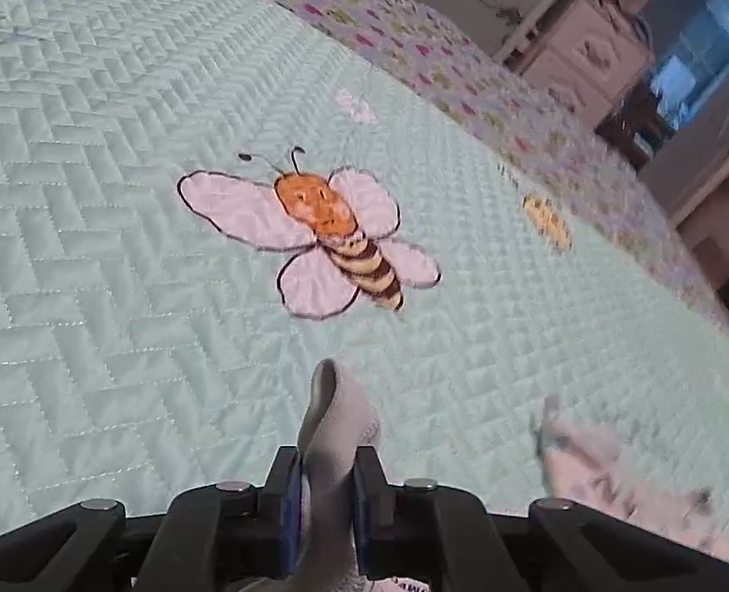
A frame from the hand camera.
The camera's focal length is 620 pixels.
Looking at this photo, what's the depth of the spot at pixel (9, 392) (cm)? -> 17.2 cm
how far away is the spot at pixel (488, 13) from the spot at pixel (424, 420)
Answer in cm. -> 214.8 cm
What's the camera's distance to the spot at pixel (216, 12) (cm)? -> 53.1 cm
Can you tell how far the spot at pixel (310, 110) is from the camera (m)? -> 0.486 m
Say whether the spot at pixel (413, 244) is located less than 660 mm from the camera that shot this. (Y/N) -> Y
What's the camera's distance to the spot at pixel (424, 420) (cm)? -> 29.4 cm
